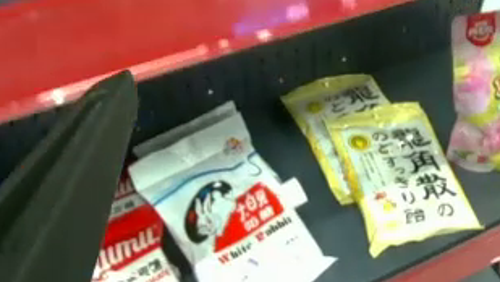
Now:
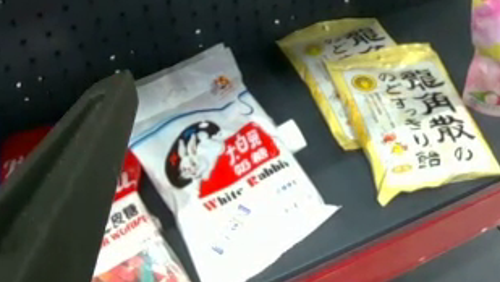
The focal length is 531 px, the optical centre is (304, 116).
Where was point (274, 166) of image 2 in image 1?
[279, 222]
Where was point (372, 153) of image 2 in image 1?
[366, 209]
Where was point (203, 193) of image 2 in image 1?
[217, 248]
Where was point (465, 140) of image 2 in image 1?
[447, 197]
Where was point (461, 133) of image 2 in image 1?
[444, 191]
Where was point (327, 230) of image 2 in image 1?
[327, 279]
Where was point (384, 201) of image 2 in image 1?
[375, 254]
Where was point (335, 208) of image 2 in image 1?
[333, 259]
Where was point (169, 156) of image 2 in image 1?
[187, 214]
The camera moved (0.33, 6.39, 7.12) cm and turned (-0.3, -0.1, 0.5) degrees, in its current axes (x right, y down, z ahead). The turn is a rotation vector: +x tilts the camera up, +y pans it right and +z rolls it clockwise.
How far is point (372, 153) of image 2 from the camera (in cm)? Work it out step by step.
Match in image 1: (366, 209)
Lens distortion: small
Without the rotation = (366, 209) rotated by (0.3, 0.1, -0.5) degrees = (368, 206)
Shift in y = 206 - 153 = 53 px
Pixels from centre = 206 - 116 = 90 px
Depth = (focal length * move down - pixels from centre * move ahead) / shift = (531 * 6.39 - 90 * 7.12) / 53 = (3393.09 - 640.8) / 53 = 2752.29 / 53 = 51.9 cm
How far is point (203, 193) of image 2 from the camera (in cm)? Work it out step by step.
Match in image 1: (217, 248)
Lens distortion: small
Without the rotation = (217, 248) rotated by (0.3, 0.1, -0.5) degrees = (219, 246)
Shift in y = 246 - 193 = 53 px
Pixels from centre = 246 - 116 = 130 px
Depth = (focal length * move down - pixels from centre * move ahead) / shift = (531 * 6.39 - 130 * 7.12) / 53 = (3393.09 - 925.6) / 53 = 2467.49 / 53 = 46.6 cm
